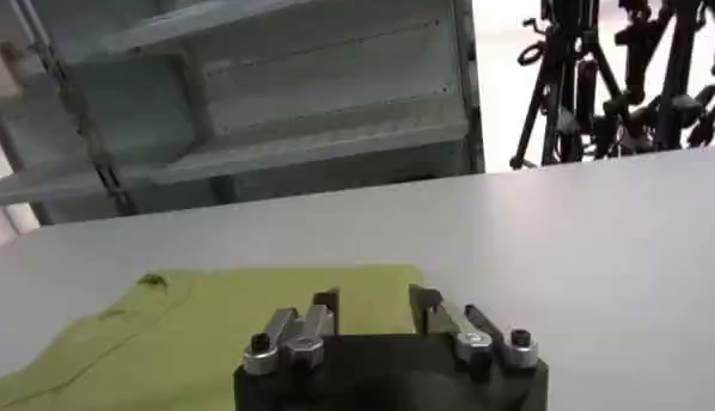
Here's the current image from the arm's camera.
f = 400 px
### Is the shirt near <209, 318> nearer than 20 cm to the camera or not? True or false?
false

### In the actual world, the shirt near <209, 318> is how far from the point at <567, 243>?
30.0 cm

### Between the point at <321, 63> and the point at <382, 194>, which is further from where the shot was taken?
the point at <321, 63>

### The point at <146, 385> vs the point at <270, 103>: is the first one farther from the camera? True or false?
false

